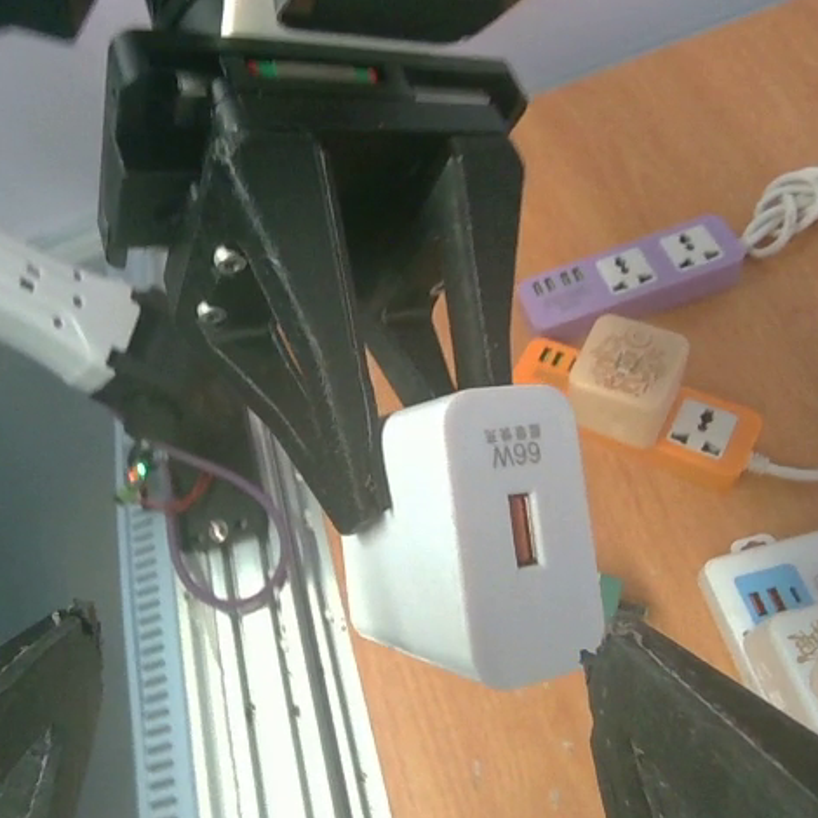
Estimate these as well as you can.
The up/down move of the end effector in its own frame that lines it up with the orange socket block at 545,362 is 11.2 cm down.
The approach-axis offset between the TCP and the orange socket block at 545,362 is 38.2 cm.
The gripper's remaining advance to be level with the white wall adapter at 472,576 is 1.8 cm.
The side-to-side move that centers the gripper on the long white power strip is 21.9 cm right.
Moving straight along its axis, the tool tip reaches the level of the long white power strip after 17.0 cm.
